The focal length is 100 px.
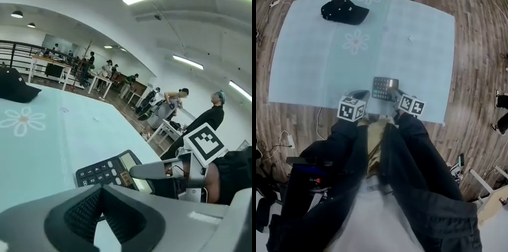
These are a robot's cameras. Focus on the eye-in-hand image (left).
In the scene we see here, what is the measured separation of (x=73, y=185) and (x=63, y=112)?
319mm

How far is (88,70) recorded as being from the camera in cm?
345.8

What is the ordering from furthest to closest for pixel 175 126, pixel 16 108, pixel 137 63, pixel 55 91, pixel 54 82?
pixel 137 63 → pixel 54 82 → pixel 175 126 → pixel 55 91 → pixel 16 108

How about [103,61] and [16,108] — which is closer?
[16,108]

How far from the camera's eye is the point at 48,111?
313 millimetres

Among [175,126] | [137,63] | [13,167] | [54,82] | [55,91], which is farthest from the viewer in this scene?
[137,63]

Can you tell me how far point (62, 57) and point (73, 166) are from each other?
285.6 centimetres

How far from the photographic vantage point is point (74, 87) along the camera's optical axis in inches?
116.80

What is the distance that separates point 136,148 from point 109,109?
39.5 centimetres

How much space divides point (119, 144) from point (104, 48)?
23.356 ft

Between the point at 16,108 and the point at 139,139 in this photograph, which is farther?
the point at 139,139

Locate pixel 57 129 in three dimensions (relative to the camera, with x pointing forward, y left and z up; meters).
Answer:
(0.276, 0.222, -0.007)

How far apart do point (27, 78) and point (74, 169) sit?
3.248m

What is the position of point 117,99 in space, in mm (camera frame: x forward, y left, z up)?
(4879, 395, 1340)

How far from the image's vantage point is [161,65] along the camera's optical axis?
4691 mm

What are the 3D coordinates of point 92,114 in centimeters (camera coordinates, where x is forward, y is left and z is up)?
(51.1, 17.7, 6.7)

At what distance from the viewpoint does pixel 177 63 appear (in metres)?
4.406

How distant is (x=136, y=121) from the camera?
11.910ft

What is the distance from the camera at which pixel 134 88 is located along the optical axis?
5660 mm

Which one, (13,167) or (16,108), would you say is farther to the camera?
(16,108)

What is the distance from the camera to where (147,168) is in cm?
19.0

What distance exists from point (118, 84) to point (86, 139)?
6106mm

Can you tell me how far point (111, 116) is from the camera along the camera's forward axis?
0.628 metres
